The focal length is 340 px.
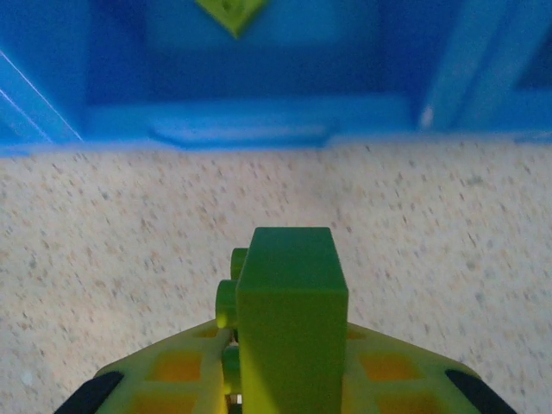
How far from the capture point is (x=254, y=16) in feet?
0.577

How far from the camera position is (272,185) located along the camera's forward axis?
185mm

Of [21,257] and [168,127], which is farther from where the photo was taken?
[21,257]

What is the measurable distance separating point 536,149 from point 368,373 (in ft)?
0.544

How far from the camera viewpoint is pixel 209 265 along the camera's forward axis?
0.625ft

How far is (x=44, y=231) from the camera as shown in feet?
0.655

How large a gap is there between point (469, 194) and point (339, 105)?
97 millimetres

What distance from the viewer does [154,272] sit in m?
0.194

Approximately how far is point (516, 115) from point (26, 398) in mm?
296

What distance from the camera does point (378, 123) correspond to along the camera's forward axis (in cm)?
12.4

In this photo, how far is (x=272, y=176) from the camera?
0.185m

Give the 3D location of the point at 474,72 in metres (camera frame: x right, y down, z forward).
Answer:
(0.059, -0.041, 0.100)

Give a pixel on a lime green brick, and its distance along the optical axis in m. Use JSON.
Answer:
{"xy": [289, 294], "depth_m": 0.061}

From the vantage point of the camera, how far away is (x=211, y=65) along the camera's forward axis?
0.594ft

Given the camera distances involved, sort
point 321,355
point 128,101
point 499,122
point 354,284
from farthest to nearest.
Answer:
point 354,284 > point 128,101 > point 499,122 > point 321,355

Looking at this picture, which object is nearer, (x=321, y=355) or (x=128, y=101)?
(x=321, y=355)

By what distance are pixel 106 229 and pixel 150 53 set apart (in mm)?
103

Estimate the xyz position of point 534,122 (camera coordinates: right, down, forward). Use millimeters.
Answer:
(92, -31, 120)
